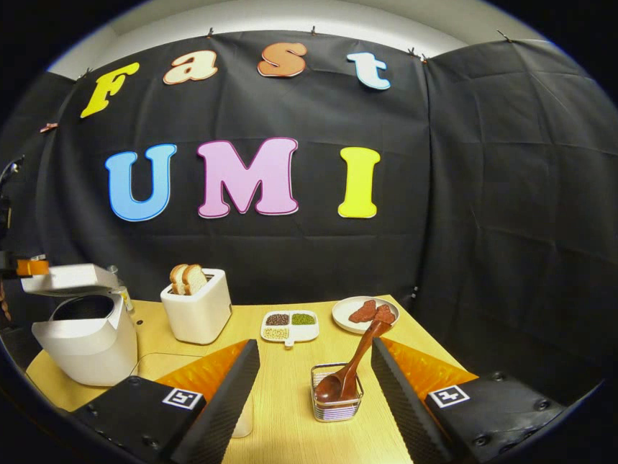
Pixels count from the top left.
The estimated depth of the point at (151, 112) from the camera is 61.2 cm.
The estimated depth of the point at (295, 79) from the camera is 73.7 cm.
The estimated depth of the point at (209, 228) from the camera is 75.1 cm.
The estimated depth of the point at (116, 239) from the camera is 65.8 cm.
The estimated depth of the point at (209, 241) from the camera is 75.8 cm.
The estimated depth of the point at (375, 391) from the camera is 32.0 cm.
